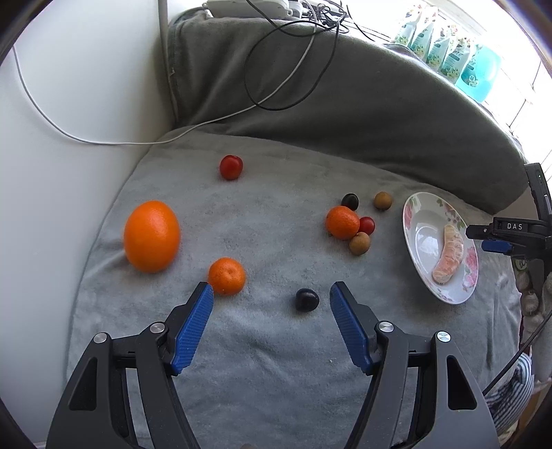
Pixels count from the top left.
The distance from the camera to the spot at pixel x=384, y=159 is 0.337 meters.
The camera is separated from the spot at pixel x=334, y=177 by 0.296 meters.
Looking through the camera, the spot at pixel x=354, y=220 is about 0.231 meters away.
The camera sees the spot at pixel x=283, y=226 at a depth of 0.251 meters.
